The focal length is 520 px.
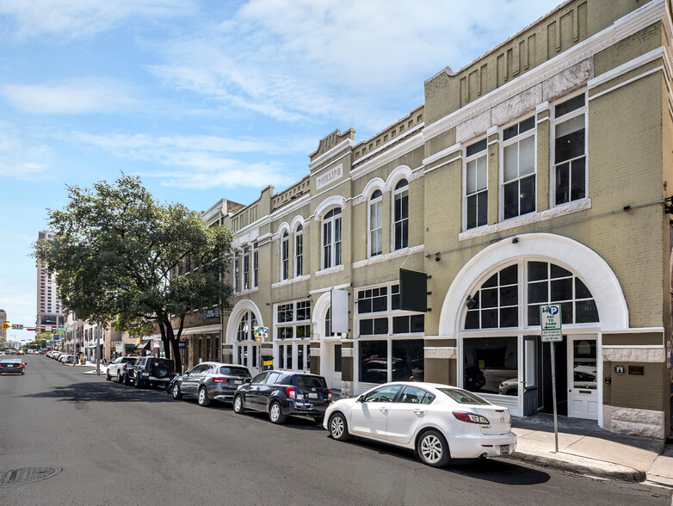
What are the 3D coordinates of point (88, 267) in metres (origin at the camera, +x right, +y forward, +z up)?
(-11.84, 24.72, -0.68)

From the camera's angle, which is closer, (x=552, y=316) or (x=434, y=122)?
(x=552, y=316)

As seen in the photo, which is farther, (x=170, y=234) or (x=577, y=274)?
(x=170, y=234)

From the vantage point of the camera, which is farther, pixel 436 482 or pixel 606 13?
pixel 606 13

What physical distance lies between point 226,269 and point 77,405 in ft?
45.5

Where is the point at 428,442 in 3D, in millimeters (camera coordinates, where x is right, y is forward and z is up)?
(1618, 9148, -3350)

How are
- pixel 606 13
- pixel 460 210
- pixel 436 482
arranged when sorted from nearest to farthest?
1. pixel 436 482
2. pixel 606 13
3. pixel 460 210

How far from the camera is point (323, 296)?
22.4 metres

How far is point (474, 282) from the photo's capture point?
49.5ft

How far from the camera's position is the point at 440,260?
639 inches

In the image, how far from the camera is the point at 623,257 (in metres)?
11.6

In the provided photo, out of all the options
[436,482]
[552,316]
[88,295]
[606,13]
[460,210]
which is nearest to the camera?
[436,482]

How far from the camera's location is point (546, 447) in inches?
403

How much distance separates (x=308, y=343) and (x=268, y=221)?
7.52 meters

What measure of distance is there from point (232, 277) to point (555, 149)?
22839mm

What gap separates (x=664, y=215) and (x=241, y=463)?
10015 mm

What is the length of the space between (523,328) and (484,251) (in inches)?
93.1

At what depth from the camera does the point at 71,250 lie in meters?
24.4

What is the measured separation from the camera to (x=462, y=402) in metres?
9.23

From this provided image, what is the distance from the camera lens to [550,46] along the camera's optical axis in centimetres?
1373

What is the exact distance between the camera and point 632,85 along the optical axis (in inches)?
467

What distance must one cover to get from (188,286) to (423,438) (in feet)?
64.4

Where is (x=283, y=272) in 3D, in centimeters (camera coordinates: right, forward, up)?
(-274, 2681, -100)
